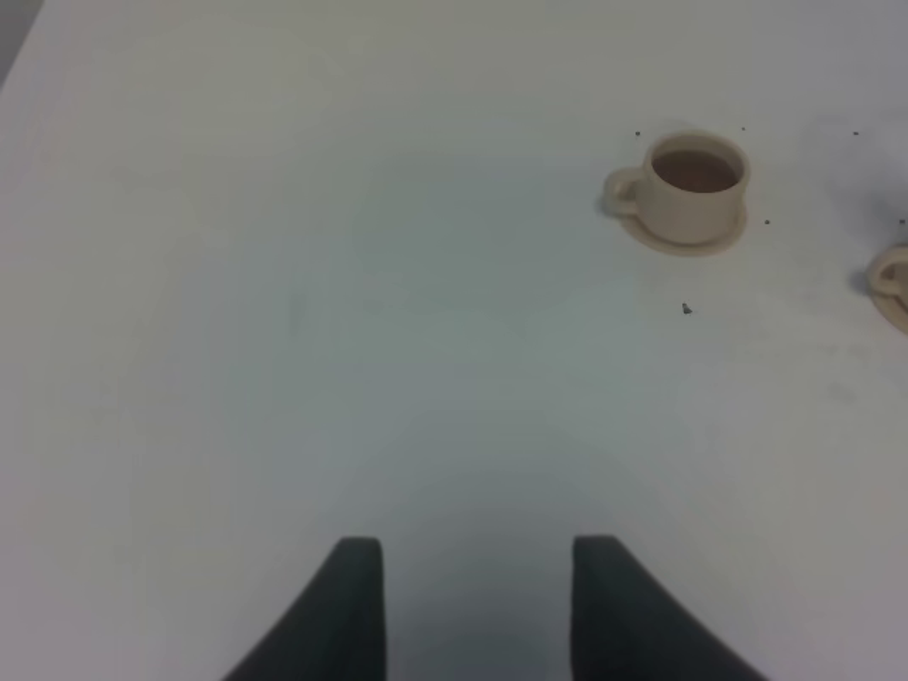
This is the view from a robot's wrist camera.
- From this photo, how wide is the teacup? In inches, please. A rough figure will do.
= 3
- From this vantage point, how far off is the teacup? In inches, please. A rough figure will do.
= 19
